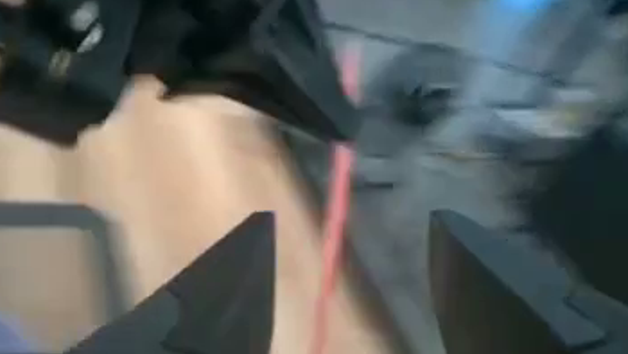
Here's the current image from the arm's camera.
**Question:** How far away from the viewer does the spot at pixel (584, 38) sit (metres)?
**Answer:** 3.458m.

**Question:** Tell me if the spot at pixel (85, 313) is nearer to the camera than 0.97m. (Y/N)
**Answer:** Y.

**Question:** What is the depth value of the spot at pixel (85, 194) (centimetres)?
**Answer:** 50.1cm.

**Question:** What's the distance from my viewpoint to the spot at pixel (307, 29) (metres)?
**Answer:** 0.228m.

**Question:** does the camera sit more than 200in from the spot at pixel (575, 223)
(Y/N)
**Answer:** N.

